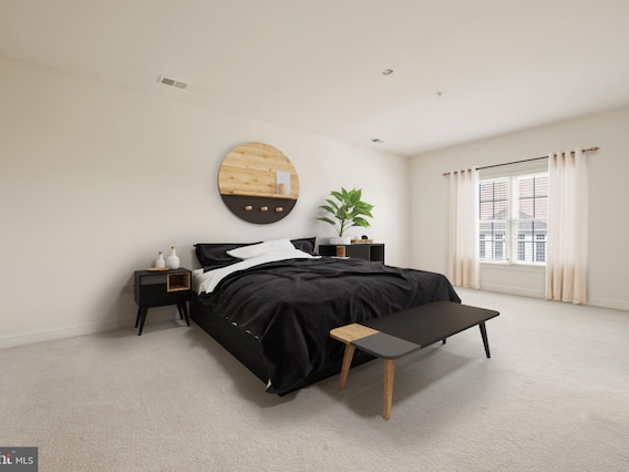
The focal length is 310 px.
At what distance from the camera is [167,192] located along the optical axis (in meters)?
3.63

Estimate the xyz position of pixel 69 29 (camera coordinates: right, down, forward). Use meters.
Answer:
(-1.92, -1.61, 2.44)

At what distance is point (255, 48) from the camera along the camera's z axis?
2.68 meters

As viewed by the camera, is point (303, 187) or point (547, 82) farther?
point (303, 187)

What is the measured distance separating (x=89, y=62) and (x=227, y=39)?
55.4 inches

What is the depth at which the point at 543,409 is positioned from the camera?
71.2 inches

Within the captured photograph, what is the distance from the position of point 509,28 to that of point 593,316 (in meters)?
3.41

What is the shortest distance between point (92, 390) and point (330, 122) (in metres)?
3.94

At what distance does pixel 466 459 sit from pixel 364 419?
1.69 feet

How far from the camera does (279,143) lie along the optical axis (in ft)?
15.1

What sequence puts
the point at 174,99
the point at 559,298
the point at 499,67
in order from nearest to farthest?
the point at 499,67, the point at 174,99, the point at 559,298

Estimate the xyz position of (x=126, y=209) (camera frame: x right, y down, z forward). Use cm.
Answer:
(-203, -28, 338)

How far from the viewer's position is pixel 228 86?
3.38m

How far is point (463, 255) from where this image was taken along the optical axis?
5543mm

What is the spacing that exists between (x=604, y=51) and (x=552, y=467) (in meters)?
3.29

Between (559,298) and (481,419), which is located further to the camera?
(559,298)

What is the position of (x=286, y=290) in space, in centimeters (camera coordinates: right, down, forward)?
(-20, 39, 220)

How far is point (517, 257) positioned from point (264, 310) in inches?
187

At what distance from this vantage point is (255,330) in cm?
203

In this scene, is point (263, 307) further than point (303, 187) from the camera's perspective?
No

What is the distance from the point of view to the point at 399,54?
2768mm

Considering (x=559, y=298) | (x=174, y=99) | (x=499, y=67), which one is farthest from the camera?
(x=559, y=298)

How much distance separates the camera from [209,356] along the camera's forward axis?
2.60 metres
